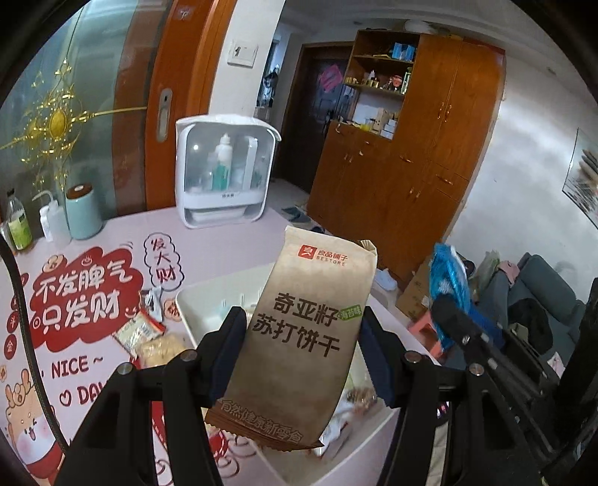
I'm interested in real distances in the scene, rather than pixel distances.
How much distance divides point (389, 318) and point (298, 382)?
17.62 inches

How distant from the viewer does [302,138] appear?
116.75 inches

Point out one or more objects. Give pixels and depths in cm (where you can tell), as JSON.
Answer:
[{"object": "white tray", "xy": [186, 303], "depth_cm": 32.8}, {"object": "blue packet", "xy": [448, 283], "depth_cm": 13.6}, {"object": "brown cracker packet", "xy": [314, 329], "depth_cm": 11.0}, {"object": "pink printed tablecloth", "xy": [93, 299]}, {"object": "mint canister", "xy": [82, 213]}]

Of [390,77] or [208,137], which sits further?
[390,77]

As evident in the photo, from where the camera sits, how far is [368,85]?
1599mm

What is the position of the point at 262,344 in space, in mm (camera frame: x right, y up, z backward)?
(-17, -46, -109)

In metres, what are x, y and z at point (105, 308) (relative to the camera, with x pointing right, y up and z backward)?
(-0.370, -0.107, -0.320)

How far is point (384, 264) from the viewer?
1898 millimetres

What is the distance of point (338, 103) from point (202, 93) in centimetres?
241.5

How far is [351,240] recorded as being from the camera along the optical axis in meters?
2.126

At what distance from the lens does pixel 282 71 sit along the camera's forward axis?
2.500 meters

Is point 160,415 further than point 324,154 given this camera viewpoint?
No

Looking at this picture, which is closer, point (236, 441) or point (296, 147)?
point (236, 441)

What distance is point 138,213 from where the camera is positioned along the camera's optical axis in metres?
0.631

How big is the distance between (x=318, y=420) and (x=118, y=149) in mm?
773

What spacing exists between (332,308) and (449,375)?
0.067 m

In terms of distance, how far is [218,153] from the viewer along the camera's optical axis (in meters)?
0.537

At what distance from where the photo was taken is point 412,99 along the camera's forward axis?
129.8 centimetres
